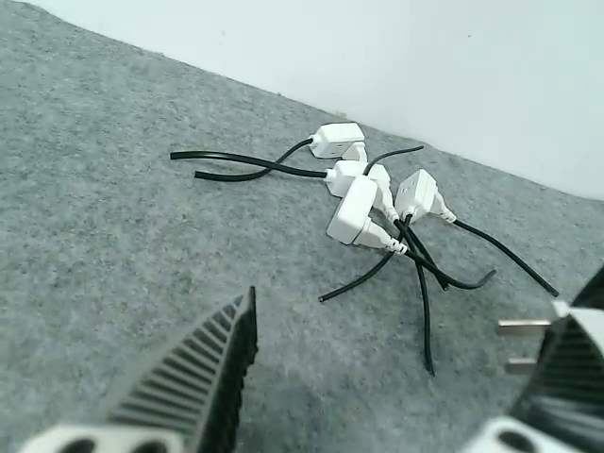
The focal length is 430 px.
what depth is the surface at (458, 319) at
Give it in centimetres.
approximately 32.0 centimetres
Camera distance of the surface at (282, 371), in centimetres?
approximately 22.8 centimetres
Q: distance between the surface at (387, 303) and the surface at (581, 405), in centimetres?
approximately 21.5 centimetres
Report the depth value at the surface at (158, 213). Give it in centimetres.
approximately 26.7 centimetres
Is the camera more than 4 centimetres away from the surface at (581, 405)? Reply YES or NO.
YES
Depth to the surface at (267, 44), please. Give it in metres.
approximately 0.416 metres
